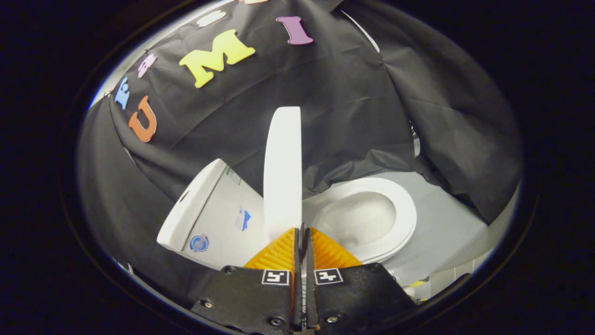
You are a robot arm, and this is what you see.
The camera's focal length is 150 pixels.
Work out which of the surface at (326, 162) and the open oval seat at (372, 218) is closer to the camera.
open oval seat at (372, 218)
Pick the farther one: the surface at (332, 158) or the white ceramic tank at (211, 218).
surface at (332, 158)
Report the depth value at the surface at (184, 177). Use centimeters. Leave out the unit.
88.0
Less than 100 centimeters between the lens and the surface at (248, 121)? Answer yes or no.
yes
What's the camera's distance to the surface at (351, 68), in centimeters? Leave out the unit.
65.9
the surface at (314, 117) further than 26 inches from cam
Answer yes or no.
yes
